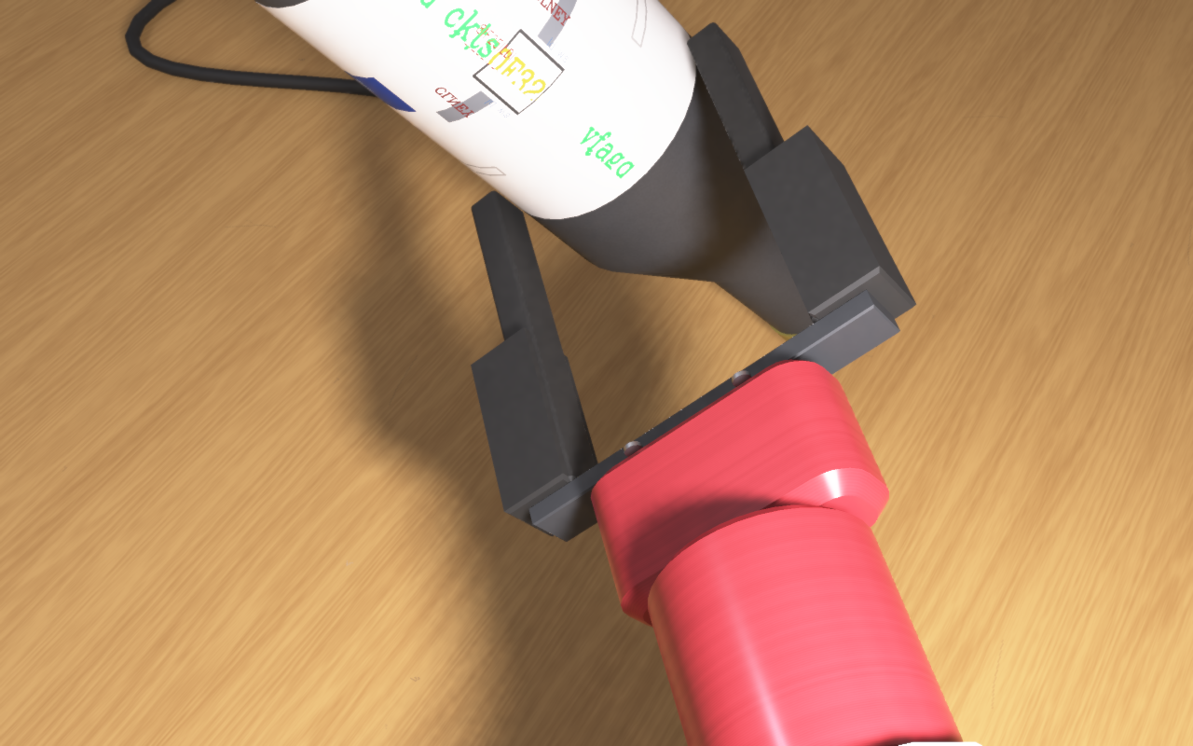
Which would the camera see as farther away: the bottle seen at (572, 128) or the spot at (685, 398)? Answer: the spot at (685, 398)
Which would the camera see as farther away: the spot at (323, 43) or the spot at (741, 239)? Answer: the spot at (741, 239)
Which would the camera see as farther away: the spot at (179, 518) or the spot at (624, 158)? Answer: the spot at (179, 518)
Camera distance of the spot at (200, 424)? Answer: ~0.516 m
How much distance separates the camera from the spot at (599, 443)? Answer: ~0.515 m
